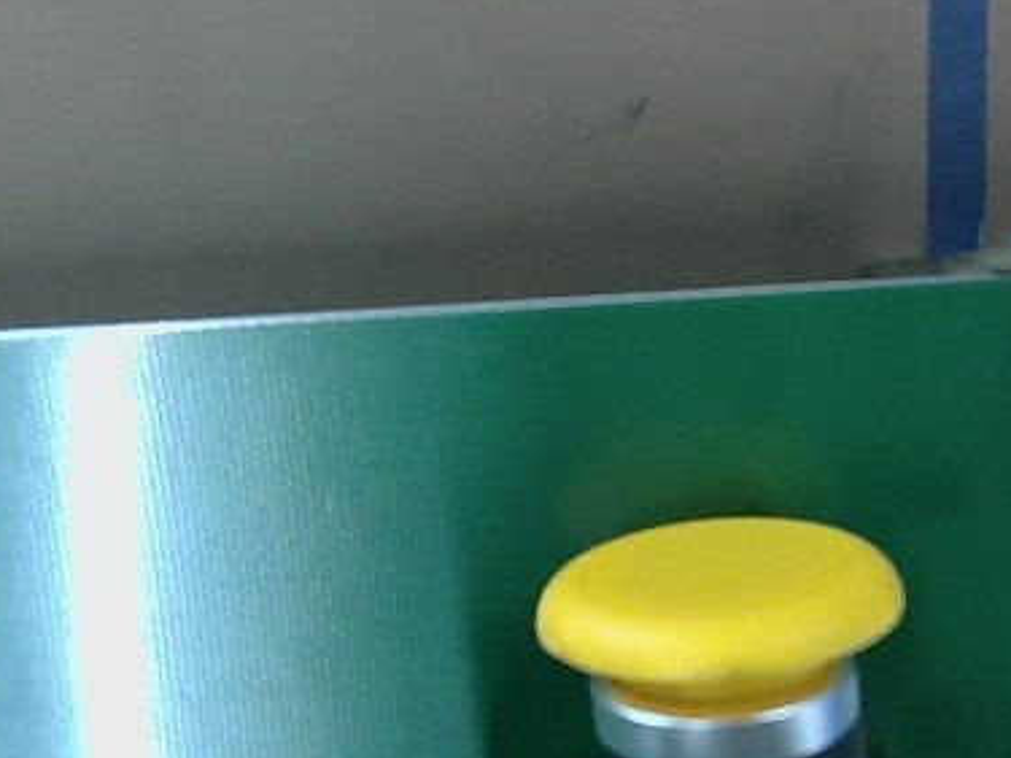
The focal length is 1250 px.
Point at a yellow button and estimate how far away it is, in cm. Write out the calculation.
Location: (710, 616)
Edge pixels: (537, 616), (899, 616)
Size in the image = 899 - 537 = 362 px
Actual size ≈ 4.1 cm
Distance from the camera = focal length · actual size / size in the image = 1250 · 4.1 / 362 = 14.2 cm
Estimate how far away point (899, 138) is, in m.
0.217
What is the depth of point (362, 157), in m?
0.220
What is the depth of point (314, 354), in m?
0.154
